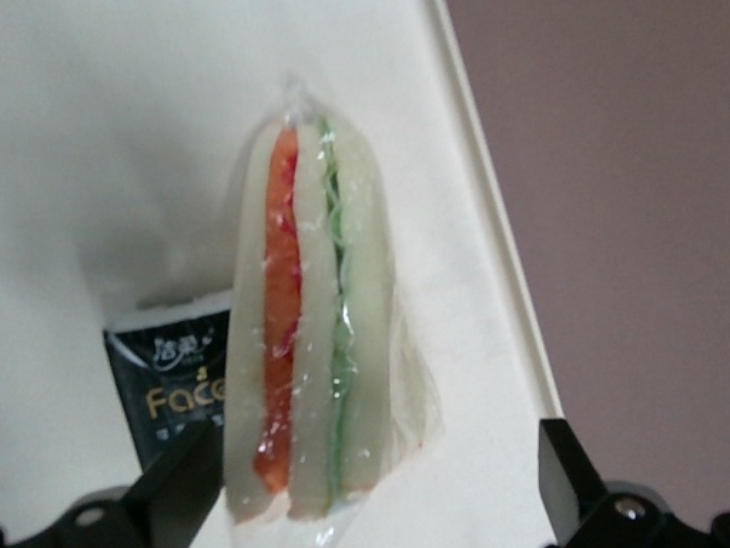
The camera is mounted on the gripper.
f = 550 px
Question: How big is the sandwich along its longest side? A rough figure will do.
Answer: Roughly 20cm

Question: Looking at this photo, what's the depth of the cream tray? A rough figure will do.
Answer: Roughly 22cm

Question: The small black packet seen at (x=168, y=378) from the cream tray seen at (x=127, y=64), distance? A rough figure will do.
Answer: Roughly 13cm

